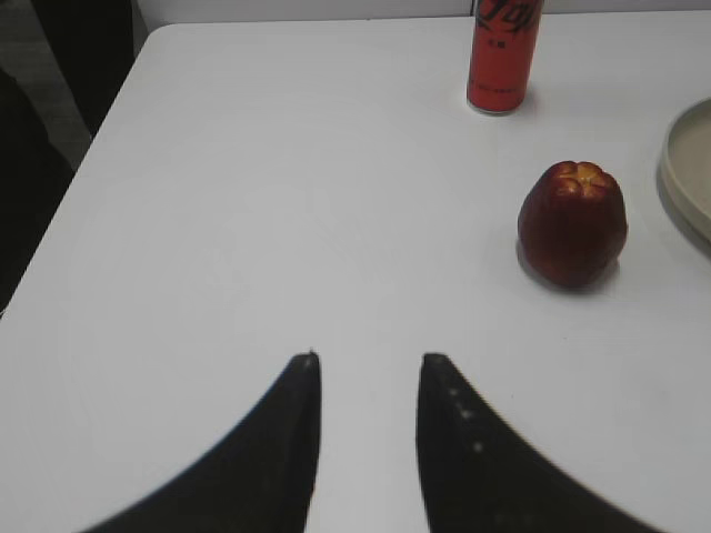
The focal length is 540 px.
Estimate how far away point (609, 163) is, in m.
0.462
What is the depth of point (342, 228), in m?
0.423
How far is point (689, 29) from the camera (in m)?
0.596
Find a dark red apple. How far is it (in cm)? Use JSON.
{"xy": [572, 224], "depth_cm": 34.0}
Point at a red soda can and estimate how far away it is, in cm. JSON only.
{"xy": [504, 57], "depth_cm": 46.6}
